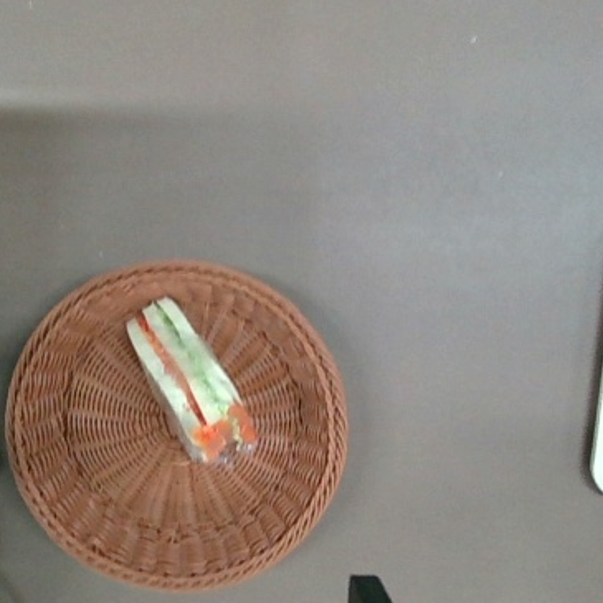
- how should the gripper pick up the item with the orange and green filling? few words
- gently, by its sides, without squeezing
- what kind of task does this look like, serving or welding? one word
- Serving
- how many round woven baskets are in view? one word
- One
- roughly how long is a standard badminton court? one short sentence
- A standard badminton court is about 13.4 metres long.
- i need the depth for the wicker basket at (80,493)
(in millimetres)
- ~586 mm
